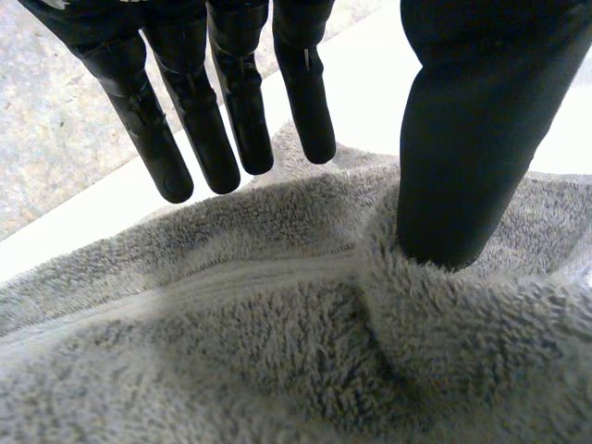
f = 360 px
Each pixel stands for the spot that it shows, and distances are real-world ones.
Operator: How much distance lies between the spot at pixel (x=334, y=89) and the spot at pixel (x=26, y=191), point to point? Reply in plain English.
Robot: The segment joining the spot at pixel (x=334, y=89) and the spot at pixel (x=26, y=191) has a length of 0.489 m.
Operator: camera to the spot at pixel (x=26, y=191) distance pls
Reply in plain English.
Robot: Judging by eye, the spot at pixel (x=26, y=191) is 0.548 m from the camera.
Operator: What distance is the spot at pixel (x=106, y=185) from the camera at? Reply in plain English.
Robot: The spot at pixel (x=106, y=185) sits 0.568 m from the camera.
Operator: Estimate depth: the spot at pixel (x=59, y=90). Reply in plain English.
Robot: The distance between the lens and the spot at pixel (x=59, y=90) is 0.536 m.
Operator: The spot at pixel (x=42, y=136): more than 1 m from the lens or not? Yes or no?
Robot: No
Operator: Any idea how far the spot at pixel (x=107, y=111) is from the spot at pixel (x=42, y=136)? Reply in plain English.
Robot: The distance of the spot at pixel (x=107, y=111) from the spot at pixel (x=42, y=136) is about 0.101 m.
Operator: Could you estimate how far the spot at pixel (x=107, y=111) is from the camera? Reply in plain English.
Robot: The spot at pixel (x=107, y=111) sits 0.578 m from the camera.
